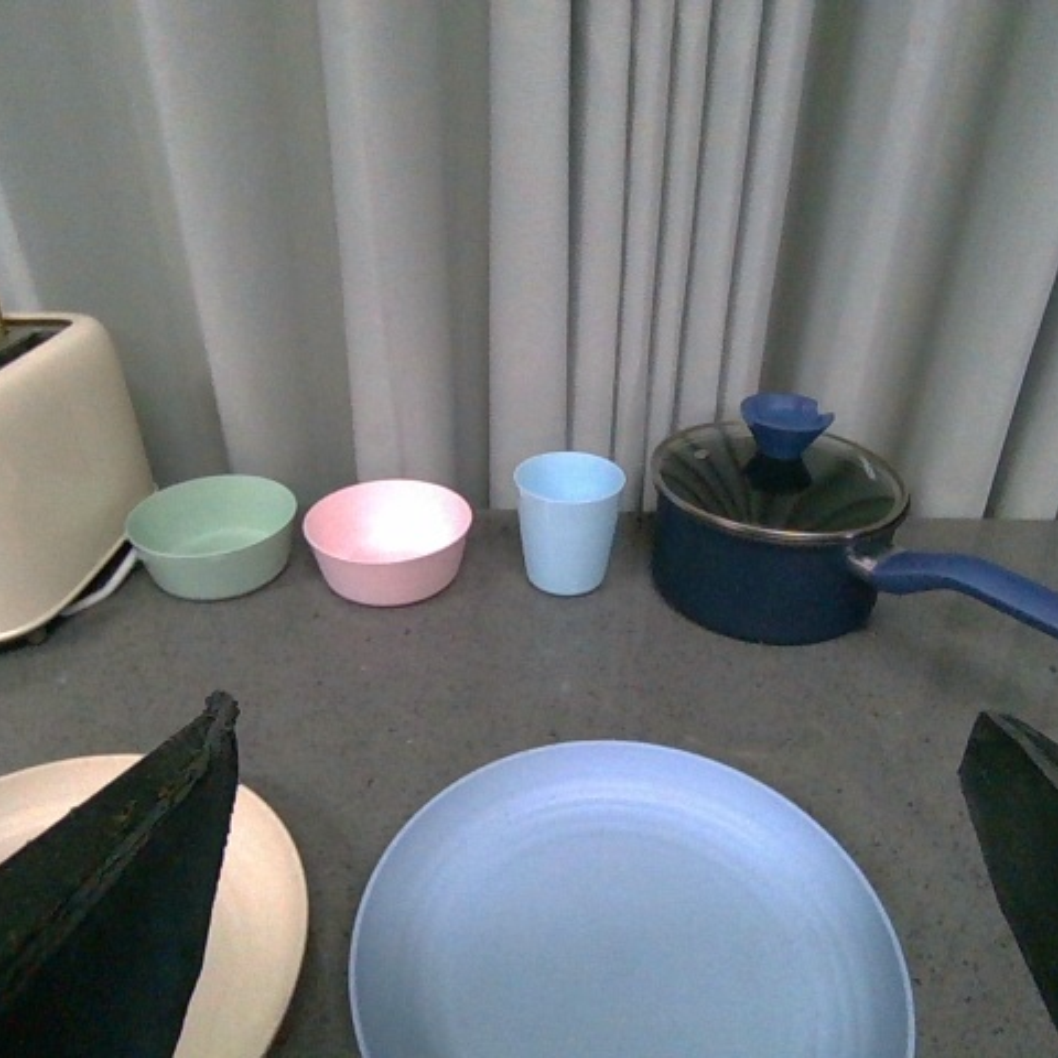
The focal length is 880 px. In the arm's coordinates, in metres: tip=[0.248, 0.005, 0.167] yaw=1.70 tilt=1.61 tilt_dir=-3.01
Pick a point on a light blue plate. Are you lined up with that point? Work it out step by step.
Light blue plate: at (631, 929)
Where the gripper would land if it went straight down: below the picture
Gap right in the picture ≈ 0.033 m
Gap up in the picture ≈ 0.182 m
Picture right, in the arm's axes = (cos(yaw), sin(yaw)) = (cos(1.70), sin(1.70)) = (-0.129, 0.992)
Picture up, in the arm's axes = (-sin(yaw), cos(yaw)) = (-0.992, -0.129)
Move = gap right * picture right + gap up * picture up = 0.033 * (-0.129, 0.992) + 0.182 * (-0.992, -0.129) = (-0.185, 0.009) m
Goal = tip + move = (0.248, 0.005) + (-0.185, 0.009) = (0.063, 0.014) m
Distance to move = sqrt((-0.185)^2 + 0.009^2) = 0.185 m
Lined up (within 0.02 m)? 0.185 >= 0.02, so no
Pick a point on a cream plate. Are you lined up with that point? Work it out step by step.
Cream plate: at (267, 913)
Where the gripper would land if it went straight down: below the picture
Gap right in the picture ≈ -0.124 m
Gap up in the picture ≈ 0.177 m
Picture right, in the arm's axes = (cos(yaw), sin(yaw)) = (cos(1.70), sin(1.70)) = (-0.129, 0.992)
Picture up, in the arm's axes = (-sin(yaw), cos(yaw)) = (-0.992, -0.129)
Move = gap right * picture right + gap up * picture up = -0.124 * (-0.129, 0.992) + 0.177 * (-0.992, -0.129) = (-0.160, -0.146) m
Goal = tip + move = (0.248, 0.005) + (-0.160, -0.146) = (0.088, -0.141) m
Distance to move = sqrt((-0.160)^2 + (-0.146)^2) = 0.217 m
Lined up (within 0.02 m)? 0.217 >= 0.02, so no
